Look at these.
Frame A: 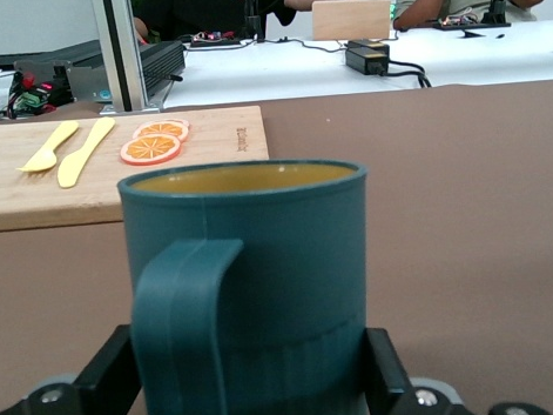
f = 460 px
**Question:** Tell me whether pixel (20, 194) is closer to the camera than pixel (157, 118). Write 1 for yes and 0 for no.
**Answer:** 1

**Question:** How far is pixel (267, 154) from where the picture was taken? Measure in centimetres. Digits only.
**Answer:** 41.4

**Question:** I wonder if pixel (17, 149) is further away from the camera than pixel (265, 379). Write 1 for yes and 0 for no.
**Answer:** 1

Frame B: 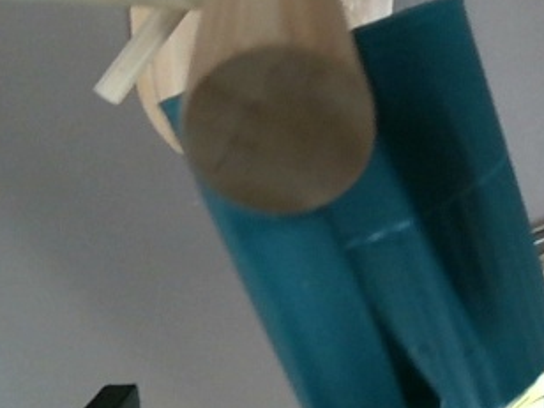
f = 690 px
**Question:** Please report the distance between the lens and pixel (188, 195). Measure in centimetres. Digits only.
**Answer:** 43.5

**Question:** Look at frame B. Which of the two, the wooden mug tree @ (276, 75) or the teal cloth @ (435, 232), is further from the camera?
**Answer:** teal cloth

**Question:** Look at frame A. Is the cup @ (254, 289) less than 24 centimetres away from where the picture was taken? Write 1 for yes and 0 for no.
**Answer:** 1

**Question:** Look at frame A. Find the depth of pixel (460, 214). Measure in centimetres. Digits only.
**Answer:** 33.0

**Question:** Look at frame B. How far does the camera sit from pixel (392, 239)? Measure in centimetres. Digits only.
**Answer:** 12.0

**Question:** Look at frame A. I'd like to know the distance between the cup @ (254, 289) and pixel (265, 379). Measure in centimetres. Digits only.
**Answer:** 2.4

